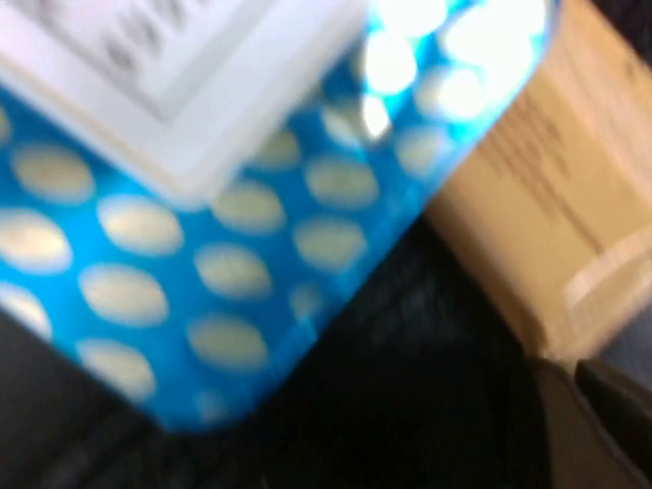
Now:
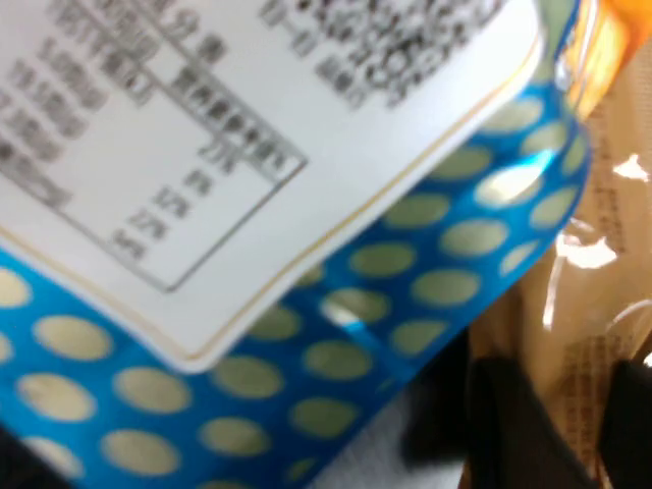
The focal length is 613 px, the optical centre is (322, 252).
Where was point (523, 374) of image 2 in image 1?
on the gripper
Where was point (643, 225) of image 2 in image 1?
out of view
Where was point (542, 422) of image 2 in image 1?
on the gripper
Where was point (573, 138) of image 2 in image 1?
out of view
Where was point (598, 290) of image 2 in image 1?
out of view
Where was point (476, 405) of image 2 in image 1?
on the gripper
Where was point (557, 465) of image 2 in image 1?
on the gripper
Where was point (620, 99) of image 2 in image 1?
out of view
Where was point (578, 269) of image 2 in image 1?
out of view
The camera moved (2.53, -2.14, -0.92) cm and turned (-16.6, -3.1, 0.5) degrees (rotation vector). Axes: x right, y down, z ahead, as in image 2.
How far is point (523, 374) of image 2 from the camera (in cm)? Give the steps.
Same point in image 1: it moves with the camera, so can't triangulate
Estimated depth: about 10.4 cm
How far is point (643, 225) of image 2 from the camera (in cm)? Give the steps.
Same point in image 1: out of view, so can't triangulate
Estimated depth: about 14.2 cm
